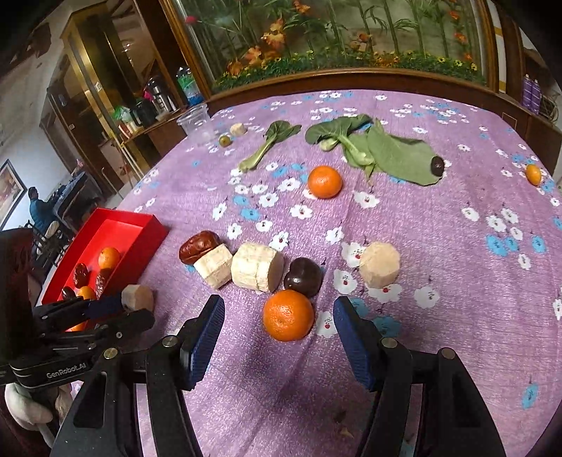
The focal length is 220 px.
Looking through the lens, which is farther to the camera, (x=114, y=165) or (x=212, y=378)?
(x=114, y=165)

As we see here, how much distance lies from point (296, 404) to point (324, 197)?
17.9 cm

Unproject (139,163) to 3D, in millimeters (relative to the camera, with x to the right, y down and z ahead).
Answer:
(-1387, -804, 1752)

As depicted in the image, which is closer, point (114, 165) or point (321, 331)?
point (321, 331)

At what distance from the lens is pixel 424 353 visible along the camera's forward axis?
0.216 feet

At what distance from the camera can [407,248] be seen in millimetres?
152

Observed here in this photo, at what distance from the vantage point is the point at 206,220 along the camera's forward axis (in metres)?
0.246

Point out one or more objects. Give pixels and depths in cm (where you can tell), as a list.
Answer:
- red date (198, 244): 18.6 cm
- small orange (533, 173)
- dark plum (302, 276): 14.4 cm
- dark fruit (437, 165): 18.2 cm

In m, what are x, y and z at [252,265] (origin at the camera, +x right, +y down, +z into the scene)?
(-0.017, 0.015, 0.148)

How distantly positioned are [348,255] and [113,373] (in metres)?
0.167

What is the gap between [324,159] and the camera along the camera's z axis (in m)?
0.256

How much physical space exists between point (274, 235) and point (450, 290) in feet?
0.523

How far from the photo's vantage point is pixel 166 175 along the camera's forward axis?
0.394 meters

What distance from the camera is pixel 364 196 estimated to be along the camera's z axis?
197mm

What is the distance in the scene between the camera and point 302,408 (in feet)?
0.341

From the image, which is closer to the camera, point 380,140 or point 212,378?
point 212,378

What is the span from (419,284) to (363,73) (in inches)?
45.27

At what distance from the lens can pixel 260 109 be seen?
487 millimetres
